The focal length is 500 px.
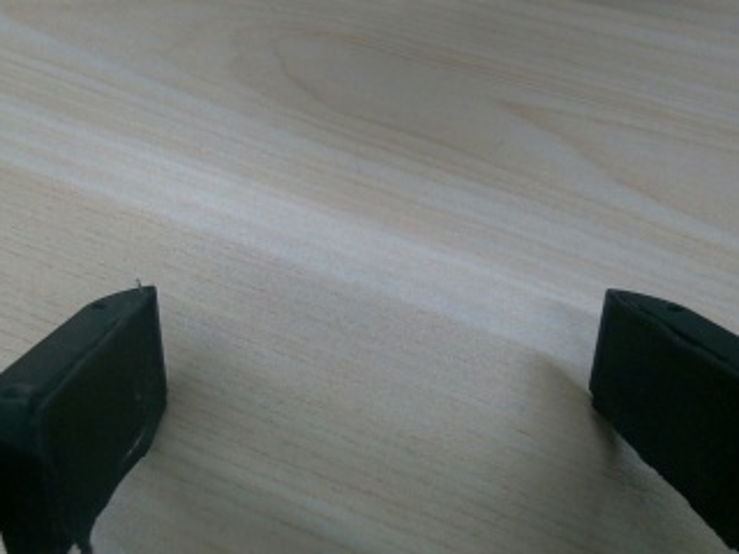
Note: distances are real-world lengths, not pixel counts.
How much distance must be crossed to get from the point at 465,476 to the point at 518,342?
3.1cm

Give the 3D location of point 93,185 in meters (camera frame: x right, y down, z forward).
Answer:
(-0.069, -0.023, 0.120)

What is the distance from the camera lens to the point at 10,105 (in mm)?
131

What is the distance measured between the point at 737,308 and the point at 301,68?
4.96 inches

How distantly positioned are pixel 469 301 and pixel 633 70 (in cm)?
9.7

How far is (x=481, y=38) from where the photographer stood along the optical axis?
157 mm

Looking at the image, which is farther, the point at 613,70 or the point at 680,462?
the point at 613,70

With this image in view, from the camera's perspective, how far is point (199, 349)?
10.3 centimetres

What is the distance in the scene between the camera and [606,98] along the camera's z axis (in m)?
0.148

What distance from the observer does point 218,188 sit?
12.3 cm

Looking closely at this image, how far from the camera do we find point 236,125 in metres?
0.133

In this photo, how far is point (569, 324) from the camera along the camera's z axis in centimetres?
11.3

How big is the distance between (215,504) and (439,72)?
0.416ft

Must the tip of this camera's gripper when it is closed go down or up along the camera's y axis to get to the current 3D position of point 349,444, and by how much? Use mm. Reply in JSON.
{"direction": "down", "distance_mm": 26}

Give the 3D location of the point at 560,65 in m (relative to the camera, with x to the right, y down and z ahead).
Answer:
(0.057, -0.063, 0.153)

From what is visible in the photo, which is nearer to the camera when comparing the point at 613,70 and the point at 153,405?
the point at 153,405

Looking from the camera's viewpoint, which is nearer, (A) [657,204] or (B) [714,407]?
(B) [714,407]

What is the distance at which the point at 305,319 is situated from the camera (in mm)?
108

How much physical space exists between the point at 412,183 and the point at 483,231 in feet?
0.071

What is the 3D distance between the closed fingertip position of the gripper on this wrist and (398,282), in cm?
0.8

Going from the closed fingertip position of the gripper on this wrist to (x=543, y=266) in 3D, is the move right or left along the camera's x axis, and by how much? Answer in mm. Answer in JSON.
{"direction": "right", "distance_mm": 39}

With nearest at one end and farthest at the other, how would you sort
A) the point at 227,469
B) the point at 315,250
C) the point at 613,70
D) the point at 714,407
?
the point at 714,407 < the point at 227,469 < the point at 315,250 < the point at 613,70

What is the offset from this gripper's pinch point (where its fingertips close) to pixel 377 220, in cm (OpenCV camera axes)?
(0.1, -2.0, 0.9)

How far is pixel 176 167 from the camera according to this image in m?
0.125

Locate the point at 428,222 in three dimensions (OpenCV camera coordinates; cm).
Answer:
(1.4, -1.3, 12.3)

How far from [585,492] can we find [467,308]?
4.2 cm

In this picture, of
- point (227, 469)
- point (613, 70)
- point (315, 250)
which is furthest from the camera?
point (613, 70)
